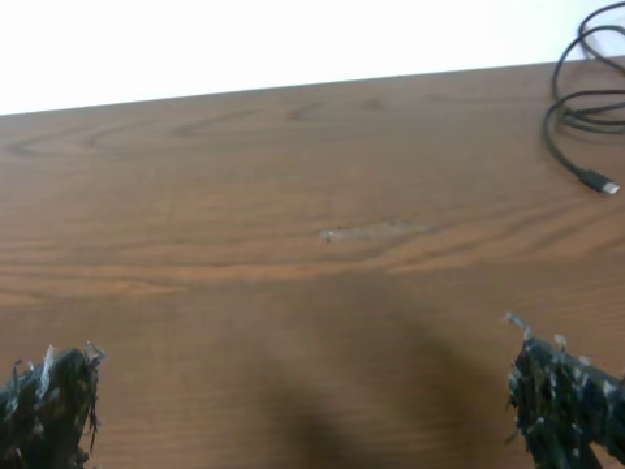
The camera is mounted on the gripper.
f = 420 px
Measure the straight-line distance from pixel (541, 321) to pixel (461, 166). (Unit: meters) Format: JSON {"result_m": 0.177}
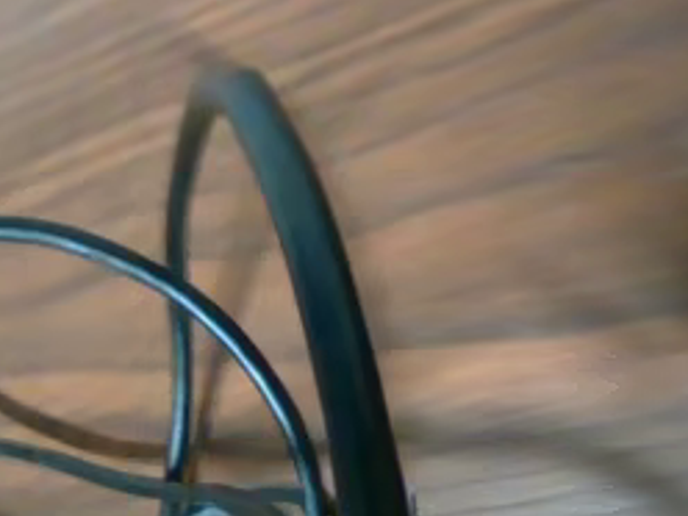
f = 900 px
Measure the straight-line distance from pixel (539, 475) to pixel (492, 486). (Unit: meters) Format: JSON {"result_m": 0.010}
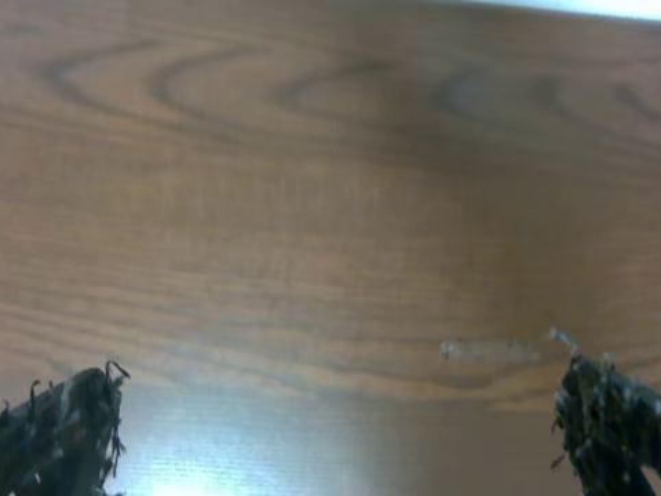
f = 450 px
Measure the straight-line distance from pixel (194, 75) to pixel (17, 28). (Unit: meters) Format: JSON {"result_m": 0.158}
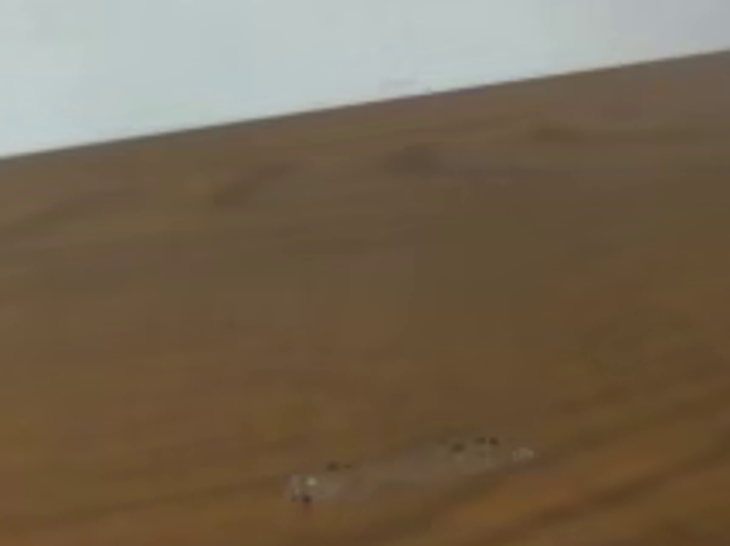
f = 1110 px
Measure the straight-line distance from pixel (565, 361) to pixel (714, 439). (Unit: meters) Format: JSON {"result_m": 0.062}
